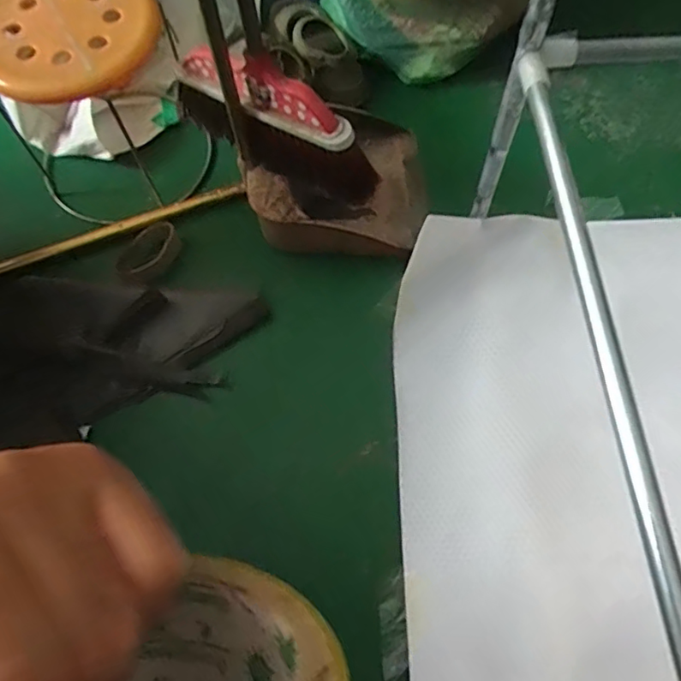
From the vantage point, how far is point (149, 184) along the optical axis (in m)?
0.92

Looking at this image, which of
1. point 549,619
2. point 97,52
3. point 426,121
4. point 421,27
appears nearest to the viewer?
point 549,619

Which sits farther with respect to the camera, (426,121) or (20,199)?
(426,121)

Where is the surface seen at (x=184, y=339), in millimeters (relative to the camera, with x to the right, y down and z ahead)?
(-220, -2, 804)

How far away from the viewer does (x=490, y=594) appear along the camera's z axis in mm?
345

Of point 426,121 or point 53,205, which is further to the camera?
point 426,121

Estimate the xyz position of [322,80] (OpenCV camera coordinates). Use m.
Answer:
(-0.031, -0.441, 0.955)

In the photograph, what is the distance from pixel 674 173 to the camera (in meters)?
0.92

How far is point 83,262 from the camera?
2.818ft

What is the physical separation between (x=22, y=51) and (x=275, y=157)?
1.159 feet

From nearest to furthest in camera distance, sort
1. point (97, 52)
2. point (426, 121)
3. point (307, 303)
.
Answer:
point (97, 52), point (307, 303), point (426, 121)

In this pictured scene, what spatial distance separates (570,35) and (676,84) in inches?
36.61

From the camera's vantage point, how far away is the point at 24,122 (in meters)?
0.98

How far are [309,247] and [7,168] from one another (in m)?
0.55

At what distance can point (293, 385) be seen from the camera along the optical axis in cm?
87.0

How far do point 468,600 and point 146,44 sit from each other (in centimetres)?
71.4

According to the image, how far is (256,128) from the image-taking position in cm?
73.8

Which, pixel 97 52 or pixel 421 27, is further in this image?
pixel 421 27

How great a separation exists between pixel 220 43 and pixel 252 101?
72 millimetres

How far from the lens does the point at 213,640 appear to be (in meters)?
0.17

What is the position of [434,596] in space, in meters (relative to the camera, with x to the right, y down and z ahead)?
(0.058, 0.157, 0.349)

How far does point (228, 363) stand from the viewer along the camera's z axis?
32.35 inches

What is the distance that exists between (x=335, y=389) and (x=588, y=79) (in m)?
0.72
